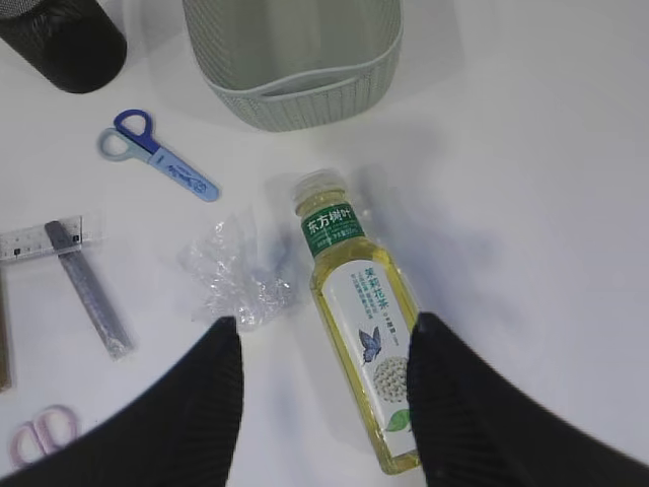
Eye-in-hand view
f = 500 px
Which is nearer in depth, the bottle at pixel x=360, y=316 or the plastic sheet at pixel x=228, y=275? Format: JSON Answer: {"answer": "bottle"}
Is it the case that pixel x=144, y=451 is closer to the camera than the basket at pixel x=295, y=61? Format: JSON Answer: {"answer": true}
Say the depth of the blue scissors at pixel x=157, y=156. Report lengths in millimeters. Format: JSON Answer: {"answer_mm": 427}
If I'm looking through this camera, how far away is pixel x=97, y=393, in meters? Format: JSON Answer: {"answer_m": 0.383}
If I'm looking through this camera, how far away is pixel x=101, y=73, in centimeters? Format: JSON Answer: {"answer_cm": 45.0}
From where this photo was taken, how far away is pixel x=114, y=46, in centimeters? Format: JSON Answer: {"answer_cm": 44.8}
